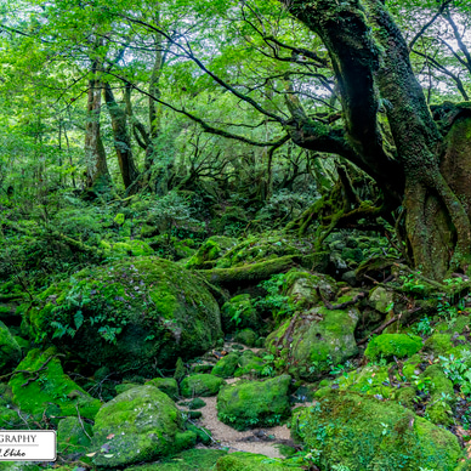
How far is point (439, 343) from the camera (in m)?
4.461
